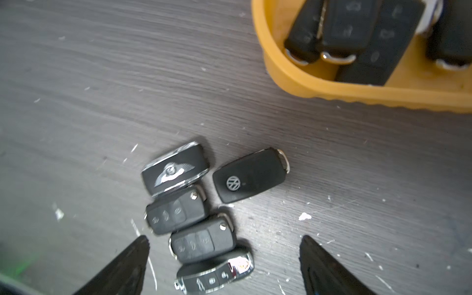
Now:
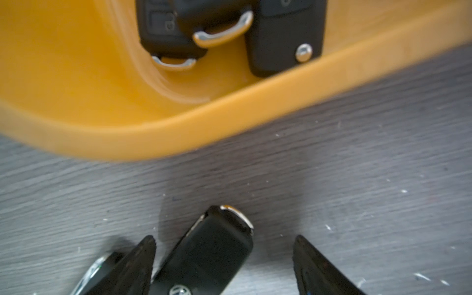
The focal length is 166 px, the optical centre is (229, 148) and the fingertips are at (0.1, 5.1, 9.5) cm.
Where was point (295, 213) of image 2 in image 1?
[313, 179]
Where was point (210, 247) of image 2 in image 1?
[264, 166]
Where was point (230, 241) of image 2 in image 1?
[276, 169]
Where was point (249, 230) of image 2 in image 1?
[286, 171]
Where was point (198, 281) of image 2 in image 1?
[248, 180]
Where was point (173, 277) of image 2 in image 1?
[234, 171]
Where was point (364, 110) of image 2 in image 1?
[383, 141]
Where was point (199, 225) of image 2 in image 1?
[261, 152]
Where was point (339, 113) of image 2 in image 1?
[368, 135]
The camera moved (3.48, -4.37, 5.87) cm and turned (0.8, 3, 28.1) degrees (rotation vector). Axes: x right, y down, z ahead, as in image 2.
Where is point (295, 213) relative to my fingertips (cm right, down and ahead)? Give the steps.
Match in image 1: (313, 179)
Lens distortion: small
Without the rotation = (313, 179) rotated by (-0.8, -3, -28.1) degrees = (308, 140)
Parallax in y = 140 - 213 = -73 px
Pixels from centre = 140 - 148 = -8 px
Depth = (focal length * move down - pixels from centre * move ahead) / parallax = (166 * (-4.37) - (-8) * 5.87) / (-73) = (-725.42 - (-46.96)) / (-73) = -678.46 / (-73) = 9.3 cm
Right of the camera ~ 3.8 cm
Down from the camera ~ 3.4 cm
Offset = (right, down, depth) - fingertips = (3.8, 3.4, 9.3) - (0.1, 5.1, 9.5) = (3.7, -1.7, -0.2) cm
Would the fingertips close on that exact spot? maybe
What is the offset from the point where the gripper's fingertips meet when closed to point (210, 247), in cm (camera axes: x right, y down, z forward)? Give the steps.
Match in image 1: (264, 166)
Lens distortion: small
Without the rotation = (264, 166) rotated by (-0.8, -3, -28.1) degrees = (260, 152)
Parallax in y = 152 - 247 = -95 px
Pixels from centre = 152 - 148 = 4 px
Depth = (focal length * move down - pixels from centre * move ahead) / parallax = (166 * (-4.37) - 4 * 5.87) / (-95) = (-725.42 - 23.48) / (-95) = -748.9 / (-95) = 7.9 cm
Right of the camera ~ -0.9 cm
Down from the camera ~ 4.4 cm
Offset = (right, down, depth) - fingertips = (-0.9, 4.4, 7.9) - (0.1, 5.1, 9.5) = (-1.0, -0.7, -1.6) cm
Would the fingertips close on that exact spot? maybe
